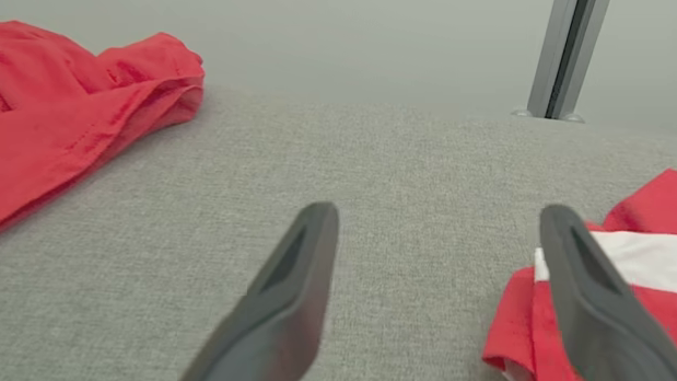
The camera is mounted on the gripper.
In the actual world, the spot at (x=308, y=311) is how far from the spot at (x=652, y=249)? Tell me briefly. ~0.166 meters
How far do you reckon the spot at (x=359, y=165) is from the spot at (x=11, y=370)? Tell me briefly. 0.187 meters or so.
Guess how far the spot at (x=308, y=311) is from the lens. Tell me briefly. 0.083 meters or so.
Nearer to camera: the spot at (x=11, y=370), or the spot at (x=176, y=64)? Answer in a sentence. It looks like the spot at (x=11, y=370) is nearer.
distance from the spot at (x=626, y=307) to the spot at (x=176, y=64)? Answer in a sentence. That's roughly 0.380 meters.
